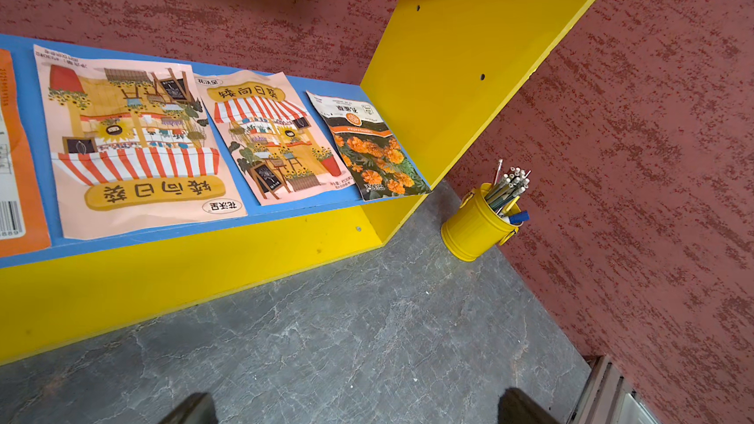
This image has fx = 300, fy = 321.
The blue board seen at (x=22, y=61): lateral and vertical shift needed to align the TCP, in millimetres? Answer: Approximately 256 millimeters to the left and 98 millimeters up.
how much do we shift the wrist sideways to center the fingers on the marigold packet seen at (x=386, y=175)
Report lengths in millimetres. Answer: It's 38 millimeters to the right.
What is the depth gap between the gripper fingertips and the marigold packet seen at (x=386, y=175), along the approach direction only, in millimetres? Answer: Something like 286 millimeters.
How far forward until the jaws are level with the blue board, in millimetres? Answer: Approx. 198 millimeters.
